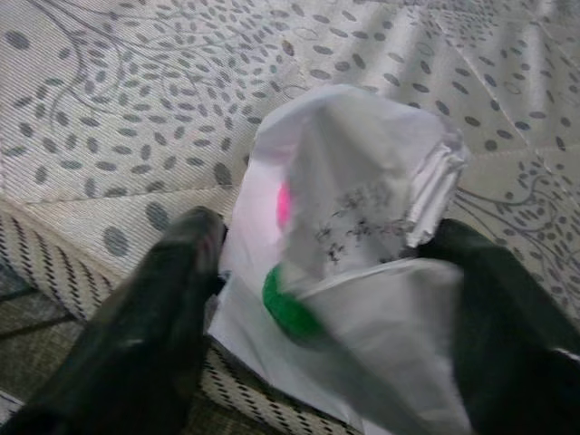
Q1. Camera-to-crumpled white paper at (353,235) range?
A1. about 8 centimeters

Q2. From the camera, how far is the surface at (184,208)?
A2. about 10 centimeters

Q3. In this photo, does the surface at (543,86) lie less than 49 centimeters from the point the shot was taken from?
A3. yep

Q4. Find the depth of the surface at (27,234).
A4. about 9 centimeters

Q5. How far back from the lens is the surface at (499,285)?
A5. about 6 centimeters

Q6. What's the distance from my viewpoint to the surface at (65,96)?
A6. about 11 centimeters

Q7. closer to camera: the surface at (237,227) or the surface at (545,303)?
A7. the surface at (545,303)

